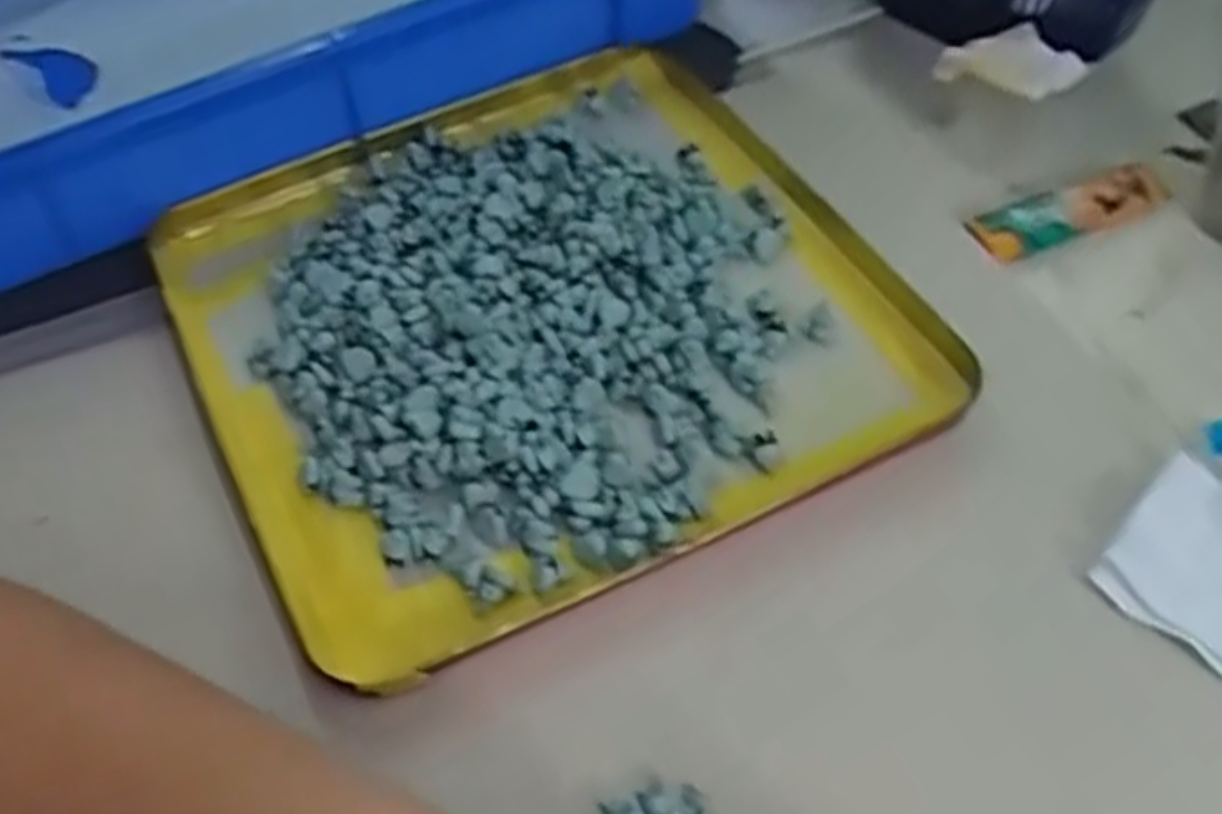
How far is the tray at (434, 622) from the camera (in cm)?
42.2
